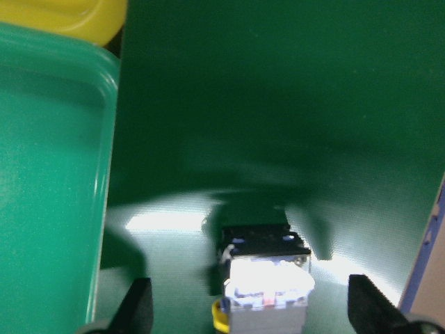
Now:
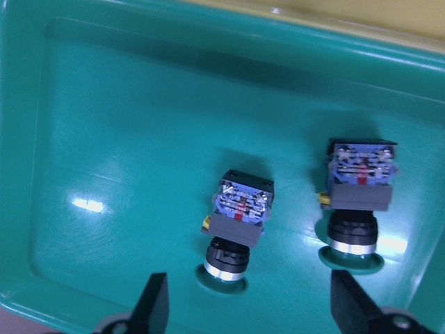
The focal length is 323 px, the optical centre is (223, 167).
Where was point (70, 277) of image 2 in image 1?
out of view
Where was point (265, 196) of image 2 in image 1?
moved
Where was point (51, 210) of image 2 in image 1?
out of view
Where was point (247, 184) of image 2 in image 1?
moved
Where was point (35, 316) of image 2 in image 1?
out of view
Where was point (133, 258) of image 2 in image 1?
out of view
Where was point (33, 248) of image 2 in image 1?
out of view
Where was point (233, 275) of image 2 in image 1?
out of view
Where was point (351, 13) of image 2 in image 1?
out of view
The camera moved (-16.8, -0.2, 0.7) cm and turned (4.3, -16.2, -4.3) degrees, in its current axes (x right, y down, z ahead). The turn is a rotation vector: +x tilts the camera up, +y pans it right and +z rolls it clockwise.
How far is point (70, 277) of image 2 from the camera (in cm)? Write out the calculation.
In image 1: out of view, so can't triangulate
Depth: about 26.4 cm
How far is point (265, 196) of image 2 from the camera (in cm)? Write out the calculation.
In image 1: it moved, so can't triangulate
Depth: about 19.8 cm
